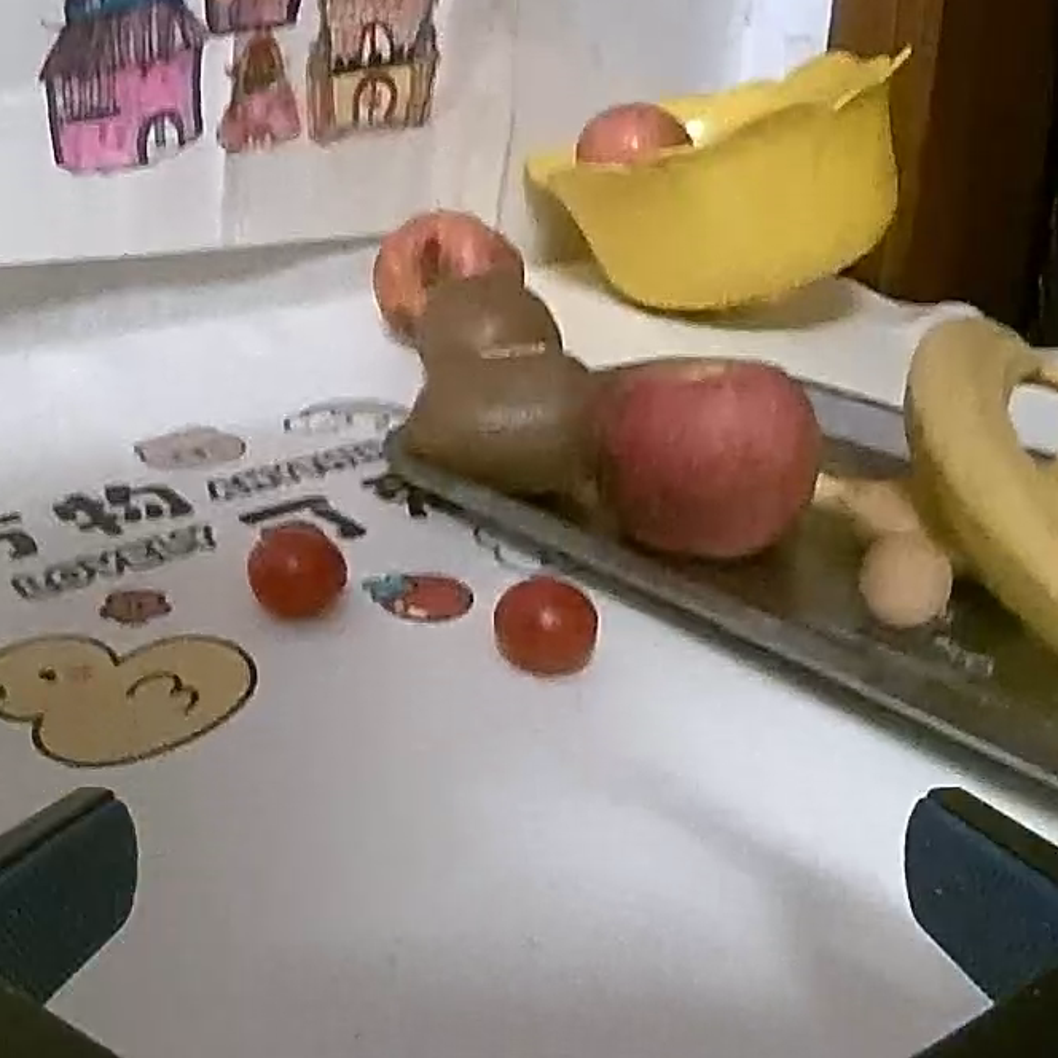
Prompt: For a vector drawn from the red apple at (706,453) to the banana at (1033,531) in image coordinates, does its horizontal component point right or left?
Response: Right.

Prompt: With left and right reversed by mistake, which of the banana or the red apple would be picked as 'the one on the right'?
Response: The red apple.

